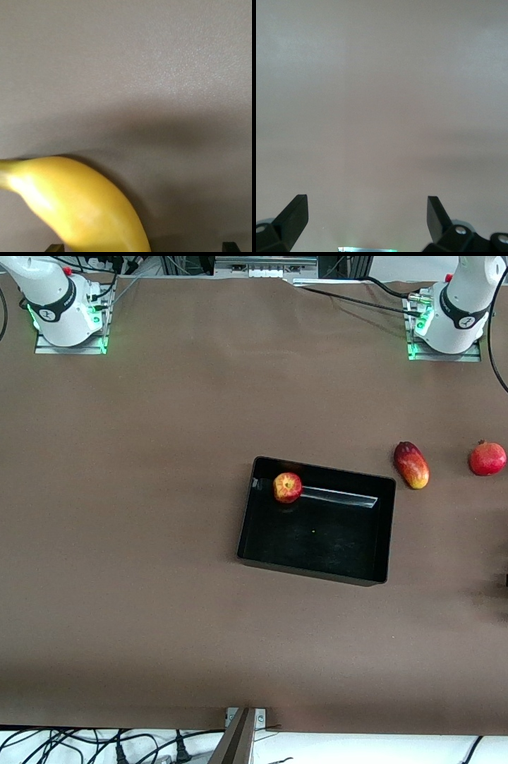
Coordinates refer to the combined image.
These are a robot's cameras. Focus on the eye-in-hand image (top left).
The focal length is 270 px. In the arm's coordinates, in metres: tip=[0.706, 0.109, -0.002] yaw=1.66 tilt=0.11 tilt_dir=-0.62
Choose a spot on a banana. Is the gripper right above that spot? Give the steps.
Banana: at (91, 221)
Going straight down, the gripper lands at: (145, 249)
Error right in the image ≈ -0.023 m
Error up in the image ≈ 0.029 m
Image right, in the arm's axes = (cos(yaw), sin(yaw)) = (cos(1.66), sin(1.66)) = (-0.089, 0.996)
Image up, in the arm's axes = (-sin(yaw), cos(yaw)) = (-0.996, -0.089)
Move = error right × image right + error up × image up = -0.023 × (-0.089, 0.996) + 0.029 × (-0.996, -0.089) = (-0.027, -0.025) m
Target = tip + move = (0.706, 0.109) + (-0.027, -0.025) = (0.679, 0.084) m
Distance to move = √((-0.027)² + (-0.025)²) = 0.037 m
Lined up (within 0.02 m)? 0.037 ≥ 0.02, so no
